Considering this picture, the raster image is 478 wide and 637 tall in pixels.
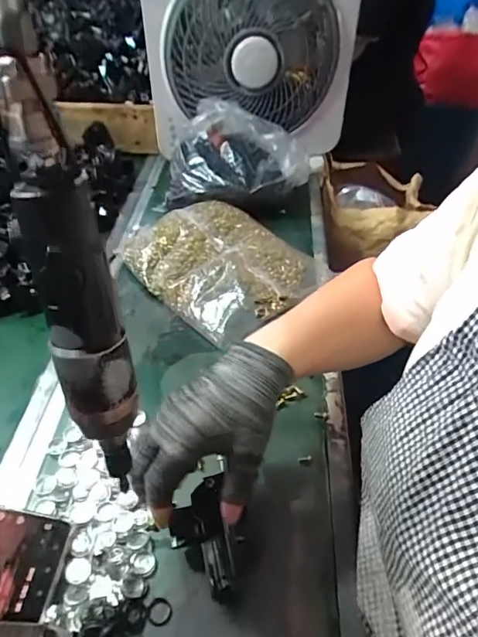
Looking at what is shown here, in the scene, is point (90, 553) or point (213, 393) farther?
point (90, 553)

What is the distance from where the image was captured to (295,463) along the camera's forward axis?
0.440m

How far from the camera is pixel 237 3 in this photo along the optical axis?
0.670m

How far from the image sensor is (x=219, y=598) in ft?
1.156

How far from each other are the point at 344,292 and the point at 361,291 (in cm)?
1.5

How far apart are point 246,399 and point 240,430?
22 mm

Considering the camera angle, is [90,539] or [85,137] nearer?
[90,539]

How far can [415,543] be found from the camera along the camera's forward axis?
9.52 inches

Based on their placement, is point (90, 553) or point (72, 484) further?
point (72, 484)

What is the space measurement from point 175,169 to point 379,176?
0.488 m

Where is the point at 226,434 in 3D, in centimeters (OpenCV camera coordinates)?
(-0.9, 7.9, 31.6)

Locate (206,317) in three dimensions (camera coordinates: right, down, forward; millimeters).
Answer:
(-39, -1, 556)

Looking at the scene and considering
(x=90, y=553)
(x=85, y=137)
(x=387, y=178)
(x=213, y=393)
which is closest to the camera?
(x=213, y=393)

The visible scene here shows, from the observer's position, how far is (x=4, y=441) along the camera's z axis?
458 mm

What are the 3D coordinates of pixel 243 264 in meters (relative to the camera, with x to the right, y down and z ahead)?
(0.005, -0.069, 0.598)

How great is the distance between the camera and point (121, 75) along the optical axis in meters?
0.934

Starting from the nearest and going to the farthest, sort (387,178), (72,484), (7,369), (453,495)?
(453,495) → (72,484) → (7,369) → (387,178)

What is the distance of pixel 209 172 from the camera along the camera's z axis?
2.317 ft

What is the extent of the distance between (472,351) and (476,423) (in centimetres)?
3.7

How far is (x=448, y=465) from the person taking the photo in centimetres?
24.0

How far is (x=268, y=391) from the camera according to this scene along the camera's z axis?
331mm

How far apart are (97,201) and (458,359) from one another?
61.3 cm

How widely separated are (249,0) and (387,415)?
2.136 feet
